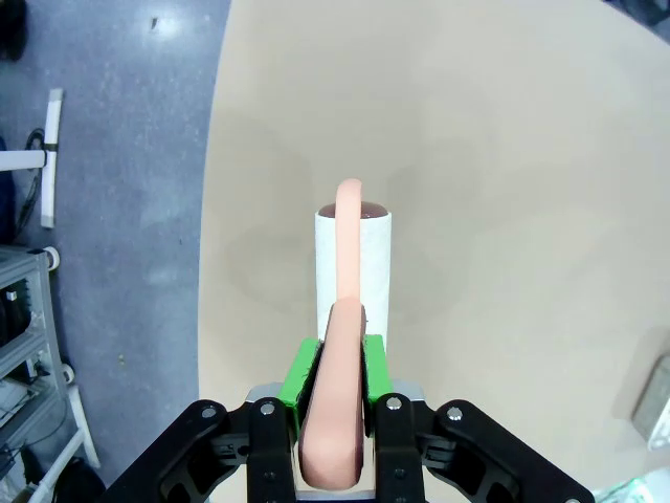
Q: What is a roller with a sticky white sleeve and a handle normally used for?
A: Removing lint and hair from fabric.
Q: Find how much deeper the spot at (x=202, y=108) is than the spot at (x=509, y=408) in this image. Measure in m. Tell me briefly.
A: by 0.768 m
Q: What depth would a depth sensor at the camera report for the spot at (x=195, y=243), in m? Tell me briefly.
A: 1.207 m from the camera.
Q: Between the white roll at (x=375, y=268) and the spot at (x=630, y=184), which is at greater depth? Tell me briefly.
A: The spot at (x=630, y=184) is deeper.
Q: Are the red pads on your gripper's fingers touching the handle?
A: The pads are green, not red.
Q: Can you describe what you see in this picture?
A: My gripper is holding what looks like a lint roller by its handle over a beige tabletop, with a floor and some metal equipment visible to the left.
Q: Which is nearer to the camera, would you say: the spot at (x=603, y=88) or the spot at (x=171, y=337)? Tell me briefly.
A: The spot at (x=603, y=88) is closer.
